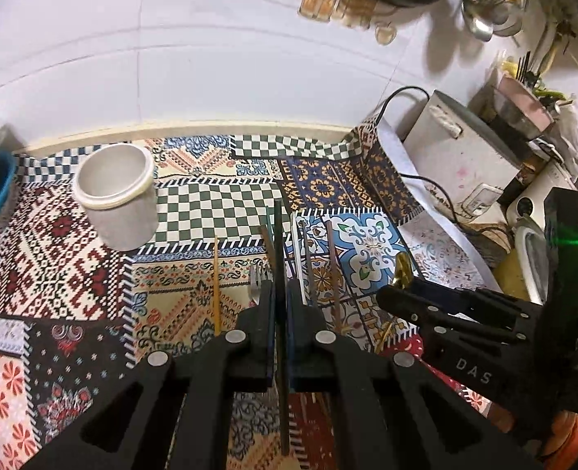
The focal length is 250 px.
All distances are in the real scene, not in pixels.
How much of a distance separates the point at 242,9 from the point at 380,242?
392 mm

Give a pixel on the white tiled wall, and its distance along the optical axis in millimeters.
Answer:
[199,62], 278 millimeters

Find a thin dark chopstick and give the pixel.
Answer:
(279,243)

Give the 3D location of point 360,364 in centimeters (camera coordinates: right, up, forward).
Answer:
(2.2, -4.1, 7.0)

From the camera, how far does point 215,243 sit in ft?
0.943

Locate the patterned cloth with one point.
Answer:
[60,247]

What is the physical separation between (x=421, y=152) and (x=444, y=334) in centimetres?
42.0

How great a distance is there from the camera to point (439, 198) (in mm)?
416

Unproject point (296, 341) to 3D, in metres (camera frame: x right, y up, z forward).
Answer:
(0.003, -0.036, 0.079)

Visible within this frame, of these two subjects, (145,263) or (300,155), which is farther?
(300,155)

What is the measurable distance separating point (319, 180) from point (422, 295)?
281 mm

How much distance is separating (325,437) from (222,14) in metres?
0.509

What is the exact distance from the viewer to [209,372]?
6.2 cm

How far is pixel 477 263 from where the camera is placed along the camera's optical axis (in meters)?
0.311

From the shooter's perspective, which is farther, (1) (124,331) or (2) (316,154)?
(2) (316,154)

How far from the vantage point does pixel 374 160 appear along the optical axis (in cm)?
38.9

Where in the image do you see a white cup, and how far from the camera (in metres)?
[117,194], 0.183 metres

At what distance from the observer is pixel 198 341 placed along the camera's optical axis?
0.220 m

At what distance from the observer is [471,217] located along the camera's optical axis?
0.424 meters

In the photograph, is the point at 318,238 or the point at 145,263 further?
the point at 318,238

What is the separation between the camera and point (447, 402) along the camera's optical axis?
48mm
